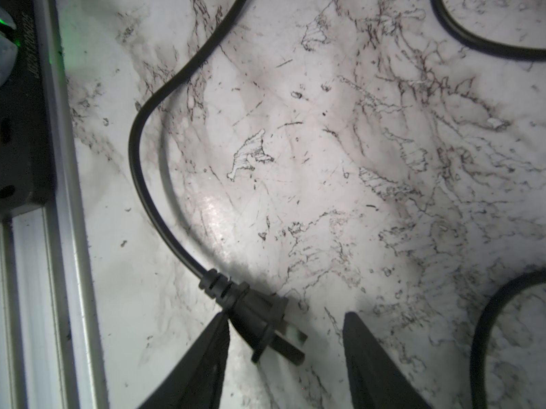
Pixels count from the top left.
[request] gripper to the black plug: go left or go right?
[reply] left
[request] what depth is the black plug at
Give it in cm. No need to be exact.
[reply] 10 cm
